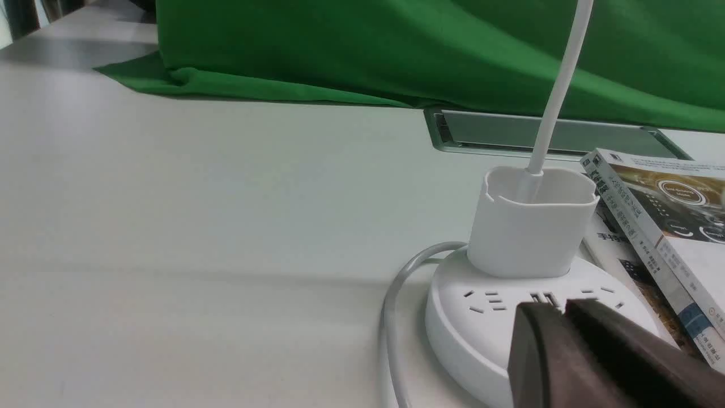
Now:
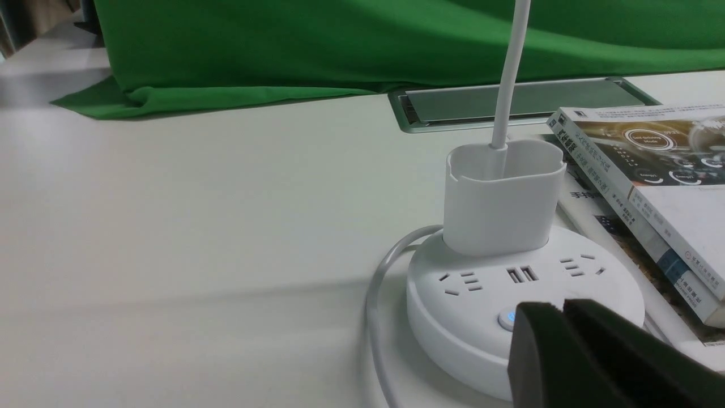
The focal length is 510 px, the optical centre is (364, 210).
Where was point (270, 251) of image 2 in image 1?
[294, 242]
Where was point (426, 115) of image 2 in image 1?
[459, 136]
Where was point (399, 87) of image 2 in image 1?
[435, 105]
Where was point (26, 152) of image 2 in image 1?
[65, 111]
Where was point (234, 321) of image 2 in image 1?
[252, 304]
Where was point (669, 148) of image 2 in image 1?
[701, 204]
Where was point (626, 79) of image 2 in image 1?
[661, 131]
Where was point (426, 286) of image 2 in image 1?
[449, 298]
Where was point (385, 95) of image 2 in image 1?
[421, 111]
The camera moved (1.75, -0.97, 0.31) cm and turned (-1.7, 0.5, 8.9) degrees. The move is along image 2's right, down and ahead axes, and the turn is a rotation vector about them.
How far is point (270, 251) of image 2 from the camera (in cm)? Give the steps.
In image 1: (294, 242)
Lens distortion: small
Without the rotation = (294, 242) rotated by (1.7, -0.5, -8.9) degrees = (294, 238)
Disparity in x = 294 − 270 = 24 px
Pixels from centre = 294 − 364 = -70 px
Depth = (focal length × move right − pixels from centre × move ahead) / disparity = (510 × 1.75 − (-70) × 0.31) / 24 = (892.5 − (-21.7)) / 24 = 914.2 / 24 = 38.1 cm
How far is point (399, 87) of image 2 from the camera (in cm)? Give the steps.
In image 1: (435, 105)
Lens distortion: small
Without the rotation = (435, 105) rotated by (1.7, -0.5, -8.9) degrees = (413, 80)
Disparity in x = 413 − 399 = 14 px
Pixels from centre = 413 − 364 = 49 px
Depth = (focal length × move right − pixels from centre × move ahead) / disparity = (510 × 1.75 − 49 × 0.31) / 14 = (892.5 − 15.19) / 14 = 877.31 / 14 = 62.7 cm
